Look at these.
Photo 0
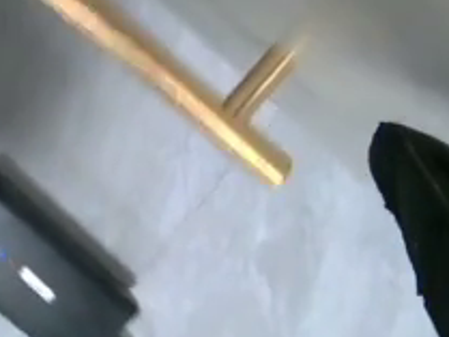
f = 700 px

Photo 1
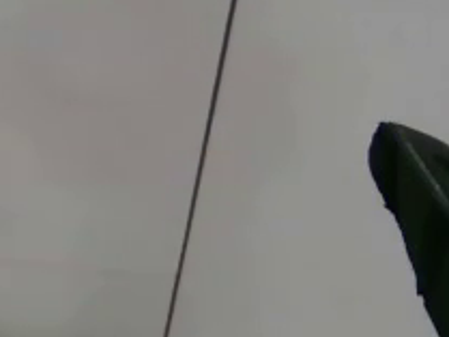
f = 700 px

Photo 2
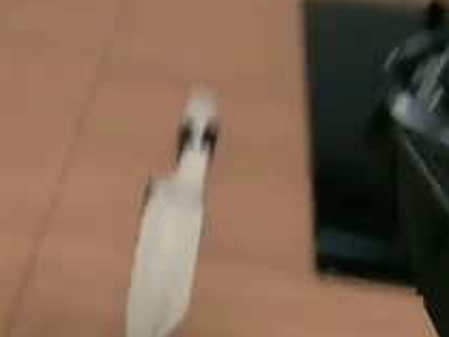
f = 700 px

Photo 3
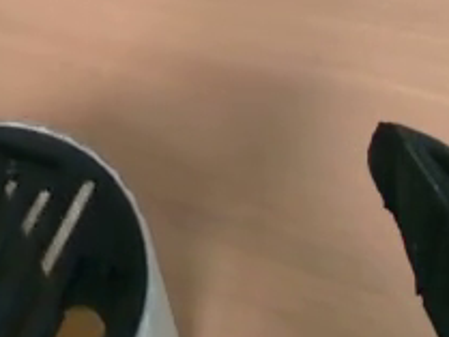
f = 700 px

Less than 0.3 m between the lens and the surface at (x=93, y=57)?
no
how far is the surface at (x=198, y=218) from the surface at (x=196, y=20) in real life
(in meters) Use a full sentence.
The 3D distance between the surface at (x=196, y=20) and the surface at (x=198, y=218) comes to 0.200 m.
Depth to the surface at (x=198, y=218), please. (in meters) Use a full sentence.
Judging by eye, the surface at (x=198, y=218) is 0.512 m from the camera.
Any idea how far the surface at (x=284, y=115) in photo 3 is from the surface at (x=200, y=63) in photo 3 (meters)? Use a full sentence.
A string stretched from the surface at (x=284, y=115) in photo 3 to the surface at (x=200, y=63) in photo 3 would measure 0.088 m.
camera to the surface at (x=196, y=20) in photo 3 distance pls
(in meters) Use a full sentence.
The distance from the camera to the surface at (x=196, y=20) in photo 3 comes out to 0.625 m.
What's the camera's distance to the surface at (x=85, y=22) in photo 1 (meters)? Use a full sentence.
Looking through the camera, the surface at (x=85, y=22) in photo 1 is about 0.296 m away.
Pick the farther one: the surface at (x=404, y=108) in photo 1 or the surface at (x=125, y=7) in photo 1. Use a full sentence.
Of the surface at (x=404, y=108) in photo 1 and the surface at (x=125, y=7) in photo 1, the more remote from the camera is the surface at (x=404, y=108) in photo 1.
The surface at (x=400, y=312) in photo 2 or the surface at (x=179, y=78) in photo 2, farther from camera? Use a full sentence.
Between the surface at (x=400, y=312) in photo 2 and the surface at (x=179, y=78) in photo 2, the greater distance from the camera belongs to the surface at (x=179, y=78) in photo 2.
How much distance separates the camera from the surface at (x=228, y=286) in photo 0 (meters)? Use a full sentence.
From where the picture was taken, the surface at (x=228, y=286) in photo 0 is about 0.826 m away.
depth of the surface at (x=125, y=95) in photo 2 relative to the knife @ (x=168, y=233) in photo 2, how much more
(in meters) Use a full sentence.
The front-to-back separation from the knife @ (x=168, y=233) in photo 2 back to the surface at (x=125, y=95) in photo 2 is 0.141 m.
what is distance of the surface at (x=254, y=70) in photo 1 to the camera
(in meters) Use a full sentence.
The scene depth at the surface at (x=254, y=70) in photo 1 is 0.322 m.
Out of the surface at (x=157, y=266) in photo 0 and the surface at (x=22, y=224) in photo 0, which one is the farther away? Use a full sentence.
Checking the surface at (x=157, y=266) in photo 0 against the surface at (x=22, y=224) in photo 0, the farther from the camera turns out to be the surface at (x=157, y=266) in photo 0.
